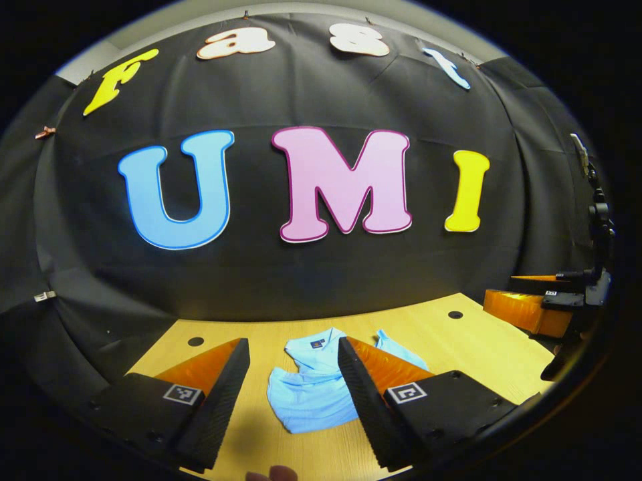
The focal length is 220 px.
The point at <324, 163> has a depth from the camera of 49.4 centimetres.
In camera coordinates, the point at <259, 208> has a depth of 50.4 centimetres.
The image puts the point at <297, 320> at a depth of 64.7 centimetres.
